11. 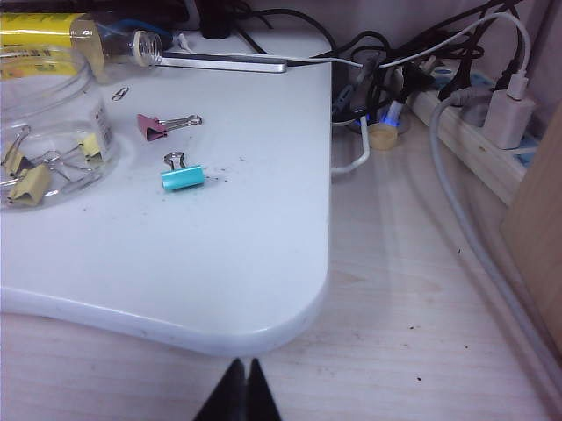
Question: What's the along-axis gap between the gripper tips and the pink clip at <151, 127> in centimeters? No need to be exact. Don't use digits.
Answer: Twenty-three centimetres.

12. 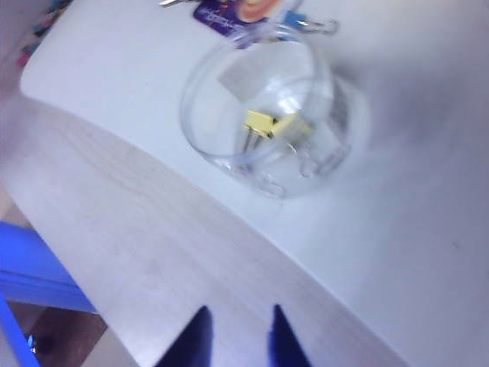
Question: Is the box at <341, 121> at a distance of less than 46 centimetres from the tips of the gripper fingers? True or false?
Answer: True.

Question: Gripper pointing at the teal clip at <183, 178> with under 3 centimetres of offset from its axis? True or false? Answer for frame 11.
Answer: False.

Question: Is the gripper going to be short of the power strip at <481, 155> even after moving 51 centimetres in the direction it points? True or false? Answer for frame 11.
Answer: False.

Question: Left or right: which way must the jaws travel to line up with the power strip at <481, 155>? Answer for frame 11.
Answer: Right.

